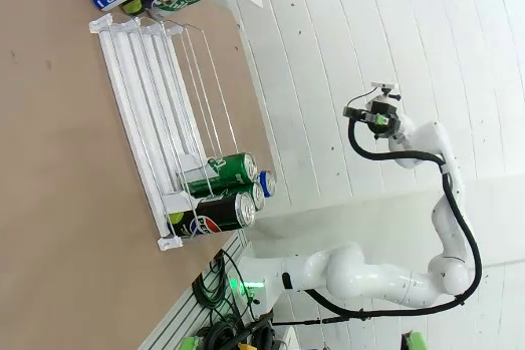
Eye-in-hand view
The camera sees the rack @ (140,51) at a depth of 22 inches.
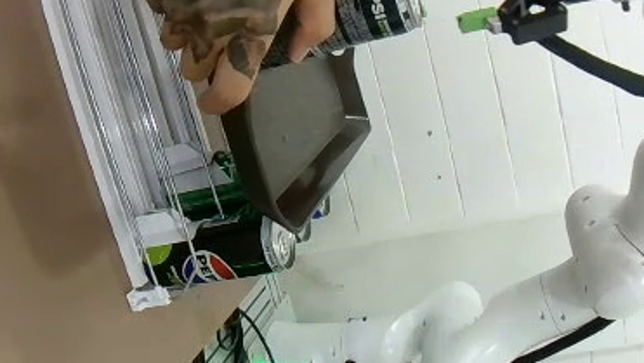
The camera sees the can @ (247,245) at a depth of 21 inches.
